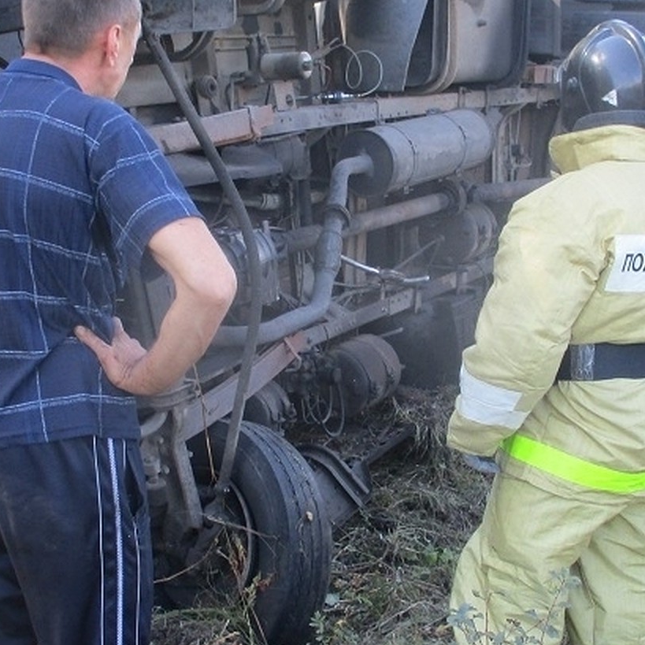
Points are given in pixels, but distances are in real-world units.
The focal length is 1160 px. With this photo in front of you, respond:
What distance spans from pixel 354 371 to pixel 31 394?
299 cm

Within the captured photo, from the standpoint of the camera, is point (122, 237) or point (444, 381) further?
point (444, 381)

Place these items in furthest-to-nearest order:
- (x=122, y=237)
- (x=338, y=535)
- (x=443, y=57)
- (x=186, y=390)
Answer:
(x=443, y=57) > (x=338, y=535) > (x=186, y=390) > (x=122, y=237)

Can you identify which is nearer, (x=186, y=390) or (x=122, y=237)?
(x=122, y=237)

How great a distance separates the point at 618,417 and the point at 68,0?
61.7 inches

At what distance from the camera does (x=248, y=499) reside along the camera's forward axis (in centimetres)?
370

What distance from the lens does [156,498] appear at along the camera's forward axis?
3.56 meters

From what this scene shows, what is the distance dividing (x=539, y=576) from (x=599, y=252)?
795 mm

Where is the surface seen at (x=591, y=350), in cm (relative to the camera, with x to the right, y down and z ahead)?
(64, 7, 277)

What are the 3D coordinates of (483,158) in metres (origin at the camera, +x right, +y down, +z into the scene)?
(0.80, -0.81, 5.77)

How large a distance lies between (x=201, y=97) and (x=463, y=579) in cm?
200

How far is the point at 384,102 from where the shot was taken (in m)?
5.14

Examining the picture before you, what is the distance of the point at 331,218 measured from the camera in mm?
4528

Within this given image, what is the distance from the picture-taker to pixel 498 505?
9.58 feet

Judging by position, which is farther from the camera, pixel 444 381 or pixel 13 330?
pixel 444 381

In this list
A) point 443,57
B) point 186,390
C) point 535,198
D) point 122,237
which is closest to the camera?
point 122,237

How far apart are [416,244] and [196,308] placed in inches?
155

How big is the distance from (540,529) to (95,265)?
127cm

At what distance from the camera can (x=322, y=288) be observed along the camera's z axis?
4241 millimetres

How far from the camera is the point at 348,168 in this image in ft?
15.3

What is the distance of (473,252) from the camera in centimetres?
603

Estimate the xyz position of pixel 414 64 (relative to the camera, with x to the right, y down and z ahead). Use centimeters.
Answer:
(44, -123, 556)

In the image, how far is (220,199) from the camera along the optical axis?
3978 millimetres
